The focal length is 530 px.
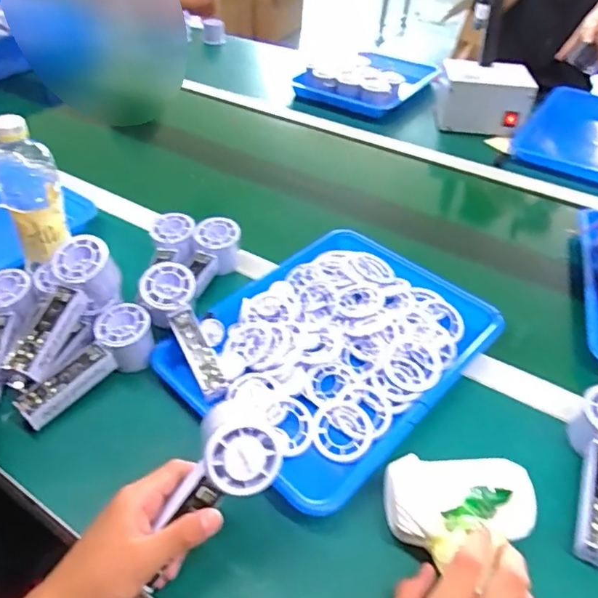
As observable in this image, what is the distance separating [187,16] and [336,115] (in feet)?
2.58

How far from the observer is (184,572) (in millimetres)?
448

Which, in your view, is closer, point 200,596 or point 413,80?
point 200,596

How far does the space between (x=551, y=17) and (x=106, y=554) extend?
1.59 m

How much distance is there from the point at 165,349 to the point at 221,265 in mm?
159

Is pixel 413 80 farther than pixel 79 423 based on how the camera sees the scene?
Yes

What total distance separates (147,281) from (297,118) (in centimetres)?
67.8

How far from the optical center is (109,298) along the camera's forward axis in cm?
57.8

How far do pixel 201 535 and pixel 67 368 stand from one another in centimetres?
22.9

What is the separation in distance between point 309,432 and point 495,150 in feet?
2.52

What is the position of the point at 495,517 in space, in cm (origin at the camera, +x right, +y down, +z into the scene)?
(15.5, 17.2, 44.7)

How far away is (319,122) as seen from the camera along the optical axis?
1.09 metres

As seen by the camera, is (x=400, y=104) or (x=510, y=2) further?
(x=510, y=2)

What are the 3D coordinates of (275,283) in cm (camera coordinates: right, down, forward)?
(-3.0, -2.1, 66.9)

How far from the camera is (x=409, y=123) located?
1106 mm

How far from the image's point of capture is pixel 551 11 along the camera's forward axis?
1.39m

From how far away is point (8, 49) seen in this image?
3.531ft

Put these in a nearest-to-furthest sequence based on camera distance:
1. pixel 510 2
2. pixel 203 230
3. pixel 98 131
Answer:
1. pixel 203 230
2. pixel 98 131
3. pixel 510 2

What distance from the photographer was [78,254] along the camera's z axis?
1.802 feet

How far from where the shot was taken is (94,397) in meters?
0.56

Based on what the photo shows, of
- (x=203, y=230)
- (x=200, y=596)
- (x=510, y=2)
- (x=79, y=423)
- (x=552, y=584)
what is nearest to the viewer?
(x=200, y=596)

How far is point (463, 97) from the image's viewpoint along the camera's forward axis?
104.6 cm

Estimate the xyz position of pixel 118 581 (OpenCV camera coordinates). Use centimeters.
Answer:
(-12.6, 19.6, 38.5)
